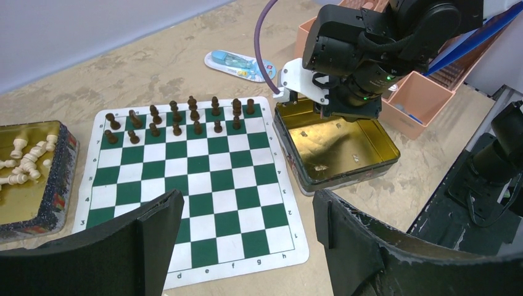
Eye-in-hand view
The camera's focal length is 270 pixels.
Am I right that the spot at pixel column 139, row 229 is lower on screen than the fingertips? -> Yes.
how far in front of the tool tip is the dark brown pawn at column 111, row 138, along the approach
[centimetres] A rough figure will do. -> 25 centimetres.
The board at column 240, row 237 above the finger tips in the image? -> No.
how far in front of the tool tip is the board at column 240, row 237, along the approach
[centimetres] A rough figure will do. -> 9 centimetres.
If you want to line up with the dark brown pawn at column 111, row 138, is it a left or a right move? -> Left.
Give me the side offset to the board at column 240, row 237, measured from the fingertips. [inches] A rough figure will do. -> Left 1 inch.
